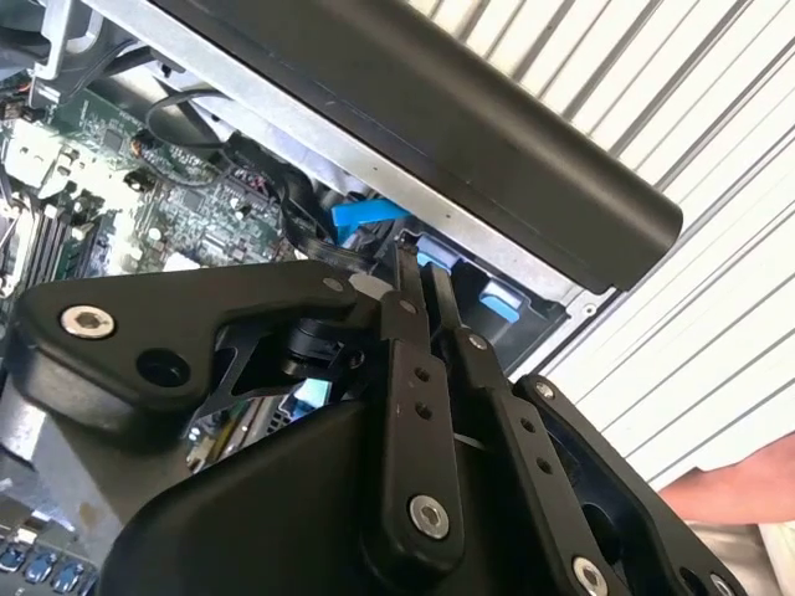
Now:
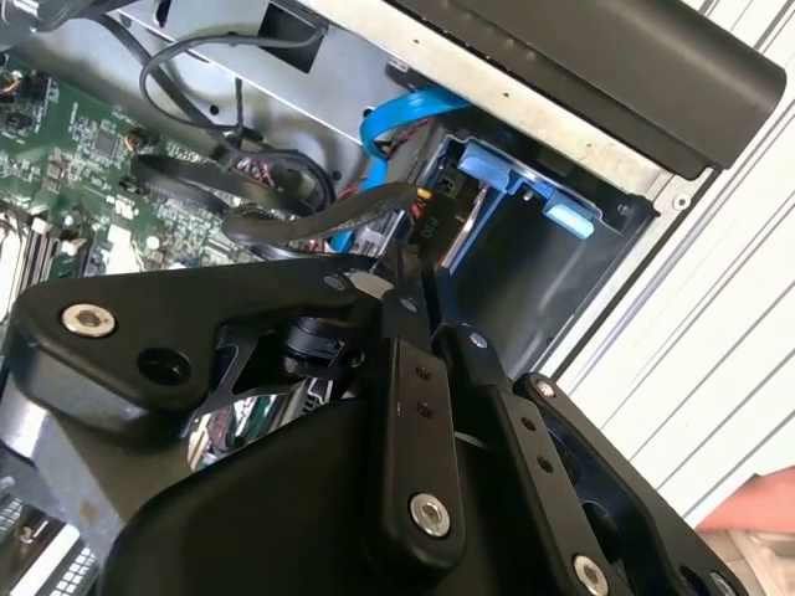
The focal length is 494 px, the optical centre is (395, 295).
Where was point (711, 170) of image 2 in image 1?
[614, 289]
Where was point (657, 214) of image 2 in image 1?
[569, 316]
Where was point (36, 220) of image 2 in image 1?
[48, 206]
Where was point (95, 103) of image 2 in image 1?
[103, 103]
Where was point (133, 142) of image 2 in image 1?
[139, 146]
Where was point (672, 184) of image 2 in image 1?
[582, 296]
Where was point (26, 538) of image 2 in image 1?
hidden
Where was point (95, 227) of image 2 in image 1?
[101, 212]
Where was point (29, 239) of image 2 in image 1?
[41, 220]
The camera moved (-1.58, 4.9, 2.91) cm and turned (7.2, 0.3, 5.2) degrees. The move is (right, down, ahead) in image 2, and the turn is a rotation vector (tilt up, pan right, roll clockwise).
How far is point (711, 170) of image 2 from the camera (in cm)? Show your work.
Match in image 1: (614, 289)
Lens distortion: small
With the camera's turn undone = (614, 289) rotated by (-7.2, -0.3, -5.2) degrees = (613, 331)
Parallax in y = 331 - 170 = 161 px
Pixels from centre = 331 - 295 = 36 px
Depth = (focal length * move down - pixels from centre * move ahead) / parallax = (494 * 4.9 - 36 * 2.91) / 161 = (2420.6 - 104.76) / 161 = 2315.84 / 161 = 14.4 cm
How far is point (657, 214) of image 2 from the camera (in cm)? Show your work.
Match in image 1: (569, 316)
Lens distortion: small
With the camera's turn undone = (569, 316) rotated by (-7.2, -0.3, -5.2) degrees = (572, 363)
Parallax in y = 363 - 214 = 149 px
Pixels from centre = 363 - 295 = 68 px
Depth = (focal length * move down - pixels from centre * move ahead) / parallax = (494 * 4.9 - 68 * 2.91) / 149 = (2420.6 - 197.88) / 149 = 2222.72 / 149 = 14.9 cm
